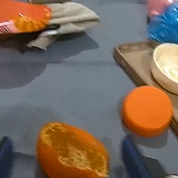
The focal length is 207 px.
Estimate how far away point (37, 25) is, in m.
0.158
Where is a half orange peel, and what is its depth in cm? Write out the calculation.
Position in the image: (71, 154)
Edges: (36, 154), (107, 154)
Size in pixels = 107 − 36 = 71 px
True size ≈ 3.9 cm
Depth = focal length × true size ÷ size in pixels = 207 × 3.9 ÷ 71 = 11.4 cm
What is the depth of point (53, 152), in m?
0.104
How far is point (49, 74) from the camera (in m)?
0.174
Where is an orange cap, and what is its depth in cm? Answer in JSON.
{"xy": [146, 111], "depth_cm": 14.4}
